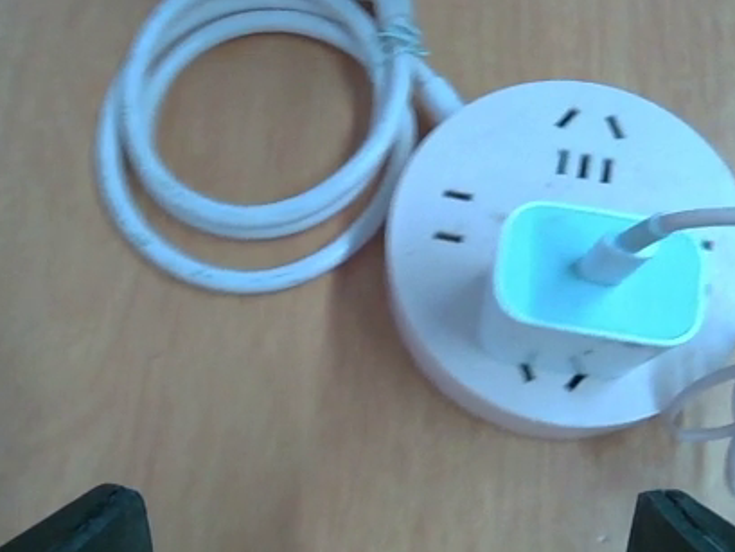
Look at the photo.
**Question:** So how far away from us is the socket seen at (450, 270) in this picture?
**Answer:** The socket seen at (450, 270) sits about 19 cm away.

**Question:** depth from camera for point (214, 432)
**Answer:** Point (214, 432) sits about 21 cm away.

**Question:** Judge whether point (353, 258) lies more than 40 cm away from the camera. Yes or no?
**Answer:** No.

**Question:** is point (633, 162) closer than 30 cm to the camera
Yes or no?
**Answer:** Yes.

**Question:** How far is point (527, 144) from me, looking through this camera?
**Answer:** Looks like 20 cm.

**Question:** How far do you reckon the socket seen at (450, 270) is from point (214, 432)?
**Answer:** They're about 8 cm apart.

